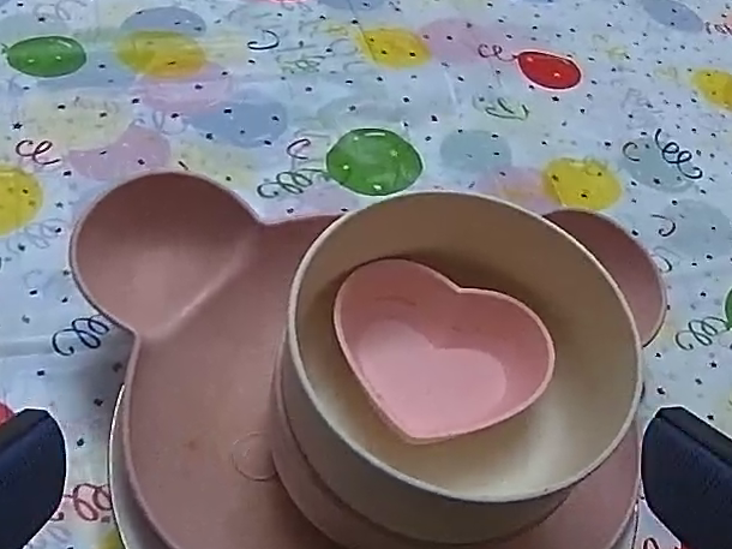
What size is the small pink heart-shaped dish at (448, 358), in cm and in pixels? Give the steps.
True span ≈ 6.4 cm
Edges: (404, 260), (488, 427)
Span in pixels = √((488 − 404)² + (427 − 260)²) = 187 px
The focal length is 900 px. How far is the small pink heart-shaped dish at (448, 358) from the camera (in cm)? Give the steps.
Depth = focal length × true span ÷ span in pixels = 900 × 6.4 ÷ 187 = 30.8 cm
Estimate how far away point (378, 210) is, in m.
0.293
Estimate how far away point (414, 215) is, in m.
0.302
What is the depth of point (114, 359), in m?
0.358
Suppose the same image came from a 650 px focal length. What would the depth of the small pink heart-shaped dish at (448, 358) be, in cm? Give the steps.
Depth = focal length × true span ÷ span in pixels = 650 × 6.4 ÷ 187 = 22.2 cm
